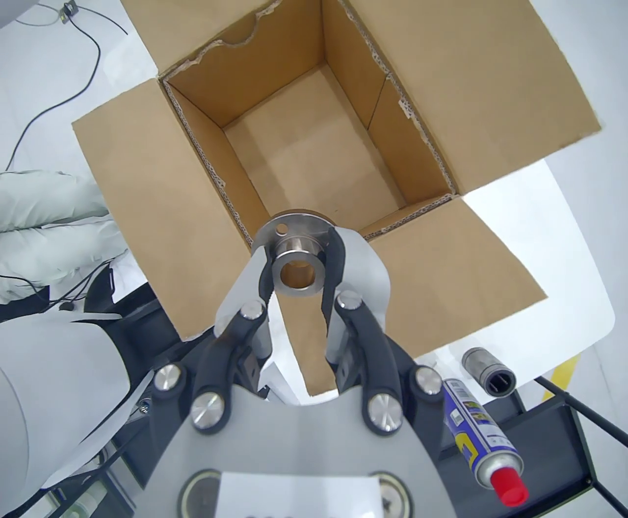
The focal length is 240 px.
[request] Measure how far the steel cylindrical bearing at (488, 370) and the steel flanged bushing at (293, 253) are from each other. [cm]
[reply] 41.8 centimeters
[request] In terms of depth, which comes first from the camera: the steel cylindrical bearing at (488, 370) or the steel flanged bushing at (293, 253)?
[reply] the steel flanged bushing
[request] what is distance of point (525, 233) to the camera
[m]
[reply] 0.375 meters
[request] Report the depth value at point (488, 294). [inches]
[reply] 7.7 inches
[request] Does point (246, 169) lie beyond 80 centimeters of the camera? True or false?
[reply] false
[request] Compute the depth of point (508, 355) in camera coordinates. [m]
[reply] 0.391 meters
